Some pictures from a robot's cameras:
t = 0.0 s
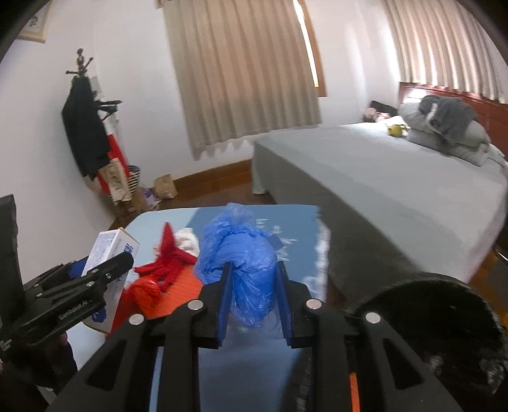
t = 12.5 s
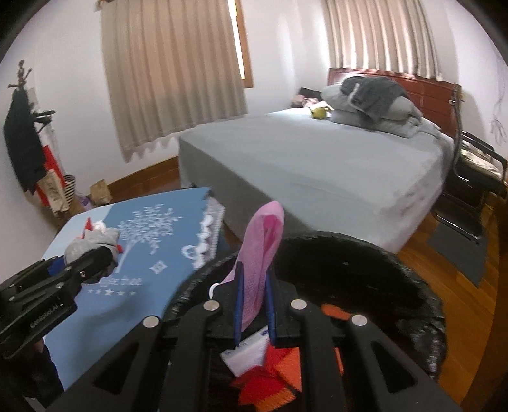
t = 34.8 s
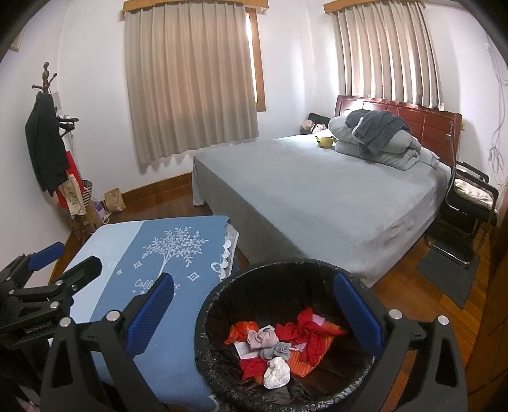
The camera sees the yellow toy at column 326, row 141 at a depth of 68 inches.
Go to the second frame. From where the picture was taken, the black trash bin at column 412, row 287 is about 7 inches away.
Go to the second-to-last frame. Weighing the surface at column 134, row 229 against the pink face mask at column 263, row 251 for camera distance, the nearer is the pink face mask at column 263, row 251.
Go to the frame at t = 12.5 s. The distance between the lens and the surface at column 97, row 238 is 6 inches.
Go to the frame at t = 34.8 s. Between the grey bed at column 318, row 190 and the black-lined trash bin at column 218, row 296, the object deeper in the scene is the grey bed.
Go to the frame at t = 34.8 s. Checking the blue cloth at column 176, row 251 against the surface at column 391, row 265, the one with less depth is the blue cloth at column 176, row 251.
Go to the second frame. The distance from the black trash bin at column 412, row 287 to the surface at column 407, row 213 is 22 inches.
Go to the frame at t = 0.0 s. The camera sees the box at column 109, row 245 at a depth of 6 inches.
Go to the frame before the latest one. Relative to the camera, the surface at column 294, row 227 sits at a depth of 20 inches.
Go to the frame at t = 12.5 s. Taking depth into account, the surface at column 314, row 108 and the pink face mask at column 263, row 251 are 71 inches apart.
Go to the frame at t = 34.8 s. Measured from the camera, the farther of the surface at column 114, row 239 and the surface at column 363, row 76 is the surface at column 363, row 76.
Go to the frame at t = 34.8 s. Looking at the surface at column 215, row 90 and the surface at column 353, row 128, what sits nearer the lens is the surface at column 353, row 128.
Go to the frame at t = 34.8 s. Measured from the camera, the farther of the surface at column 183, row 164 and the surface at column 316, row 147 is the surface at column 183, row 164.
